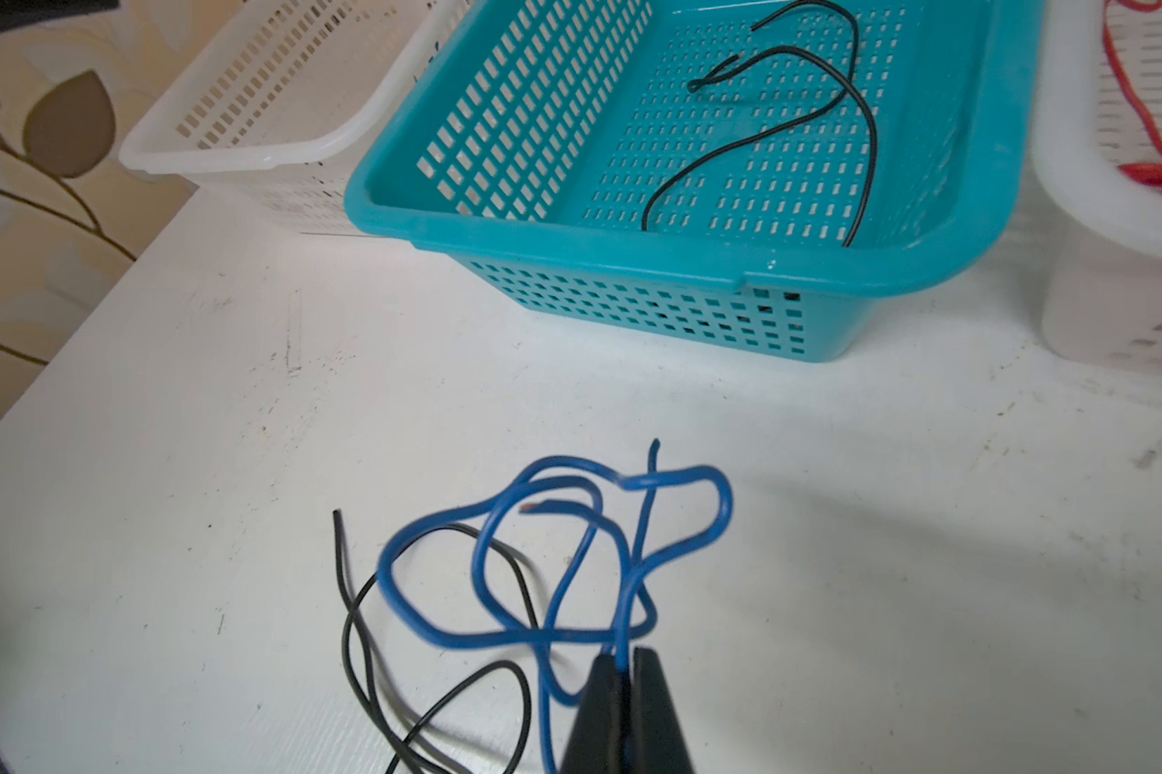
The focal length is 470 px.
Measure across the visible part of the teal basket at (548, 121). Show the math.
Physical size ≈ 25.7 cm
Edge pixels: (351, 179), (1018, 179)
Size in pixels = 1018 - 351 = 667 px
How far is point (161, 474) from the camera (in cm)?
34.6
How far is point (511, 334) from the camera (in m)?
0.301
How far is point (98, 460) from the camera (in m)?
0.376
